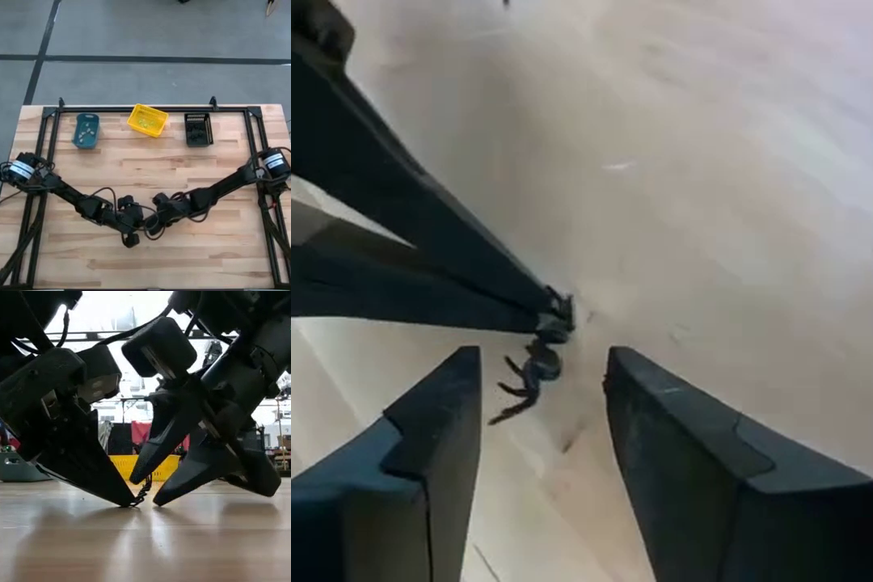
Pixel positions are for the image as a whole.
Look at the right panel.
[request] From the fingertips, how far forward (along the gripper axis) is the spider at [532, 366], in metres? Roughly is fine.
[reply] roughly 0.02 m
